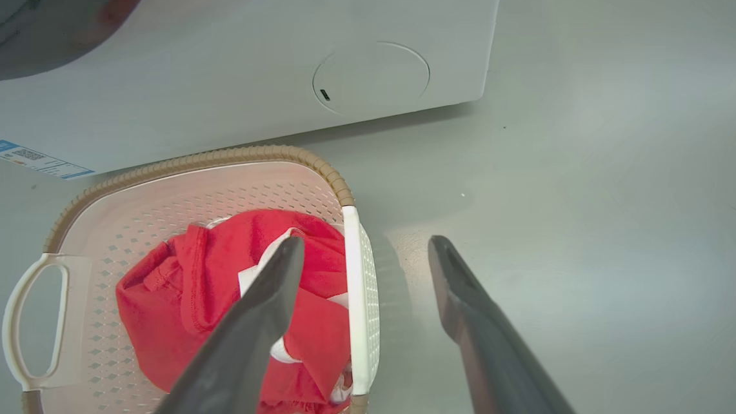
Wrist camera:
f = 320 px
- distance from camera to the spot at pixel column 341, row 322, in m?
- About 0.241 m.
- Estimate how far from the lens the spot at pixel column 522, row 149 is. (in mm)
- About 320 mm.
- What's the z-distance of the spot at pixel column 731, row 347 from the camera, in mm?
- About 221 mm.
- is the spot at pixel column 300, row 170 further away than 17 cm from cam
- Yes.
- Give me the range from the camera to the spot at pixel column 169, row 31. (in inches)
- About 9.3 in.
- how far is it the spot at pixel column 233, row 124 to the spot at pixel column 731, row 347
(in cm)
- About 49.8 cm.
